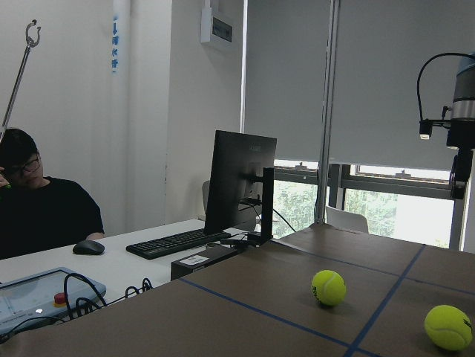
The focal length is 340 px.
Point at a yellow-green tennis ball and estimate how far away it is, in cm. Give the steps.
Pixel: (329, 289)
Opposite edges: (328, 270), (328, 305)
Span in pixels = 305 - 270 = 35 px
Actual span ≈ 6.7 cm
Distance from the camera = focal length · actual span / span in pixels = 340 · 6.7 / 35 = 65.1 cm
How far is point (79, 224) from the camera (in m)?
1.576
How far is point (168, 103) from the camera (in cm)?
238.2
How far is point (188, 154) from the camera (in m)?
2.600
